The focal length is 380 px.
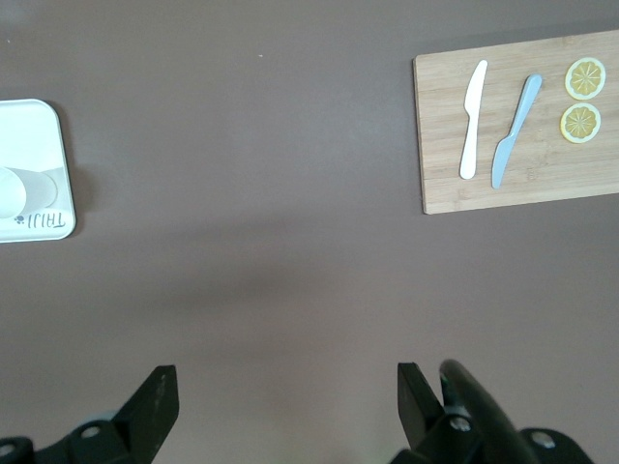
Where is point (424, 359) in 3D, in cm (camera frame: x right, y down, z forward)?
(19.4, 21.7, 64.3)

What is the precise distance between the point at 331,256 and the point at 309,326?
0.13 metres

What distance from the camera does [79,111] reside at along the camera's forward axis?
1.907 ft

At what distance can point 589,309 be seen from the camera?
62.5cm

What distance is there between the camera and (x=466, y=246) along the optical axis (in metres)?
0.61

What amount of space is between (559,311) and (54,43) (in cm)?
91.7

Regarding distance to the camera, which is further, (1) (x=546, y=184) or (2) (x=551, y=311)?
(2) (x=551, y=311)

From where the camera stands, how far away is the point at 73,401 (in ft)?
2.17

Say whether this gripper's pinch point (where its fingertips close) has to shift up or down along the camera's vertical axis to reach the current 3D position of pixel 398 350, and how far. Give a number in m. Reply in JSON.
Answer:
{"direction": "down", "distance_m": 0.141}

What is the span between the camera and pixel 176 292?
627 millimetres

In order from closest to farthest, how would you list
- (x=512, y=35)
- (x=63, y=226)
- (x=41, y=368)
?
(x=512, y=35) → (x=63, y=226) → (x=41, y=368)

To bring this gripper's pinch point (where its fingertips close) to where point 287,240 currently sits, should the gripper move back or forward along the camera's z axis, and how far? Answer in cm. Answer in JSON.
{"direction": "forward", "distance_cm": 44.7}

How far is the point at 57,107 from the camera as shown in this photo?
1.904 feet

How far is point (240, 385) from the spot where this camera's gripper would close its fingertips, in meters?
0.54

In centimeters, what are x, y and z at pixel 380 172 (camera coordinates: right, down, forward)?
(10.9, -9.7, 59.2)

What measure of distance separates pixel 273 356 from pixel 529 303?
1.454 feet

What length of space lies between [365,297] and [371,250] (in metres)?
0.08

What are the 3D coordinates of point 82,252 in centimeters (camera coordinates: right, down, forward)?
(-38.1, 3.2, 61.8)

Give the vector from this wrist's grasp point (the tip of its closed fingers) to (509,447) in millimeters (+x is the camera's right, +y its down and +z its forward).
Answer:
(58, -9, -76)

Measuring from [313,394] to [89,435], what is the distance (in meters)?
0.60

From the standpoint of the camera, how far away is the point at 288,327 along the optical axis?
0.64 m

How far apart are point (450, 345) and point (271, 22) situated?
0.59 meters

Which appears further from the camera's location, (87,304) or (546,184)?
(87,304)

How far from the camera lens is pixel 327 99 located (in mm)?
575

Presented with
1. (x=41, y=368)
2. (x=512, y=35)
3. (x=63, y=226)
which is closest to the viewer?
(x=512, y=35)

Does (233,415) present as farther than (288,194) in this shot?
Yes

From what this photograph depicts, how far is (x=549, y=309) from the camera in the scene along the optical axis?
0.63 metres
